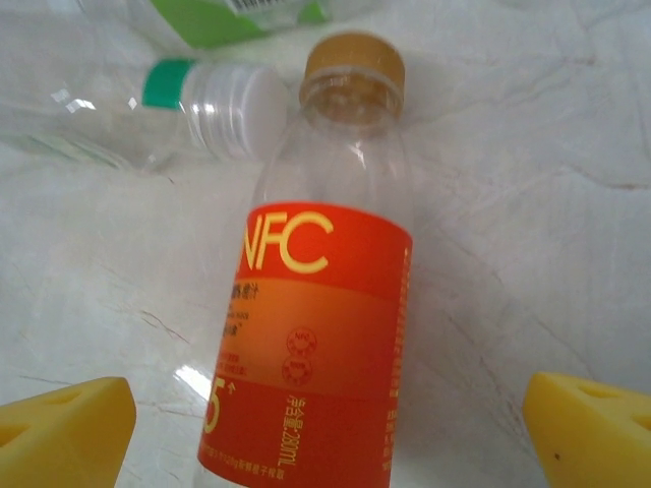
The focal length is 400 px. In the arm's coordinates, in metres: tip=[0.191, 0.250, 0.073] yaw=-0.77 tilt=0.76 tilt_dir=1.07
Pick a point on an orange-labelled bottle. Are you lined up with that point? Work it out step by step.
Orange-labelled bottle: at (310, 336)
Where the gripper would land if lowered vertically: (335, 392)
Gap right in the picture: about -0.006 m
Gap up in the picture: about 0.014 m
Picture right, in the arm's axes = (cos(yaw), sin(yaw)) = (cos(-0.77), sin(-0.77)) = (0.718, -0.696)
Picture up, in the arm's axes = (-sin(yaw), cos(yaw)) = (0.696, 0.718)
Move = gap right * picture right + gap up * picture up = -0.006 * (0.718, -0.696) + 0.014 * (0.696, 0.718) = (0.005, 0.014) m
Target = tip + move = (0.191, 0.250) + (0.005, 0.014) = (0.196, 0.264) m
Distance to move = sqrt(0.005^2 + 0.014^2) = 0.015 m
Lined up (within 0.02 m)? 0.015 < 0.02, so yes
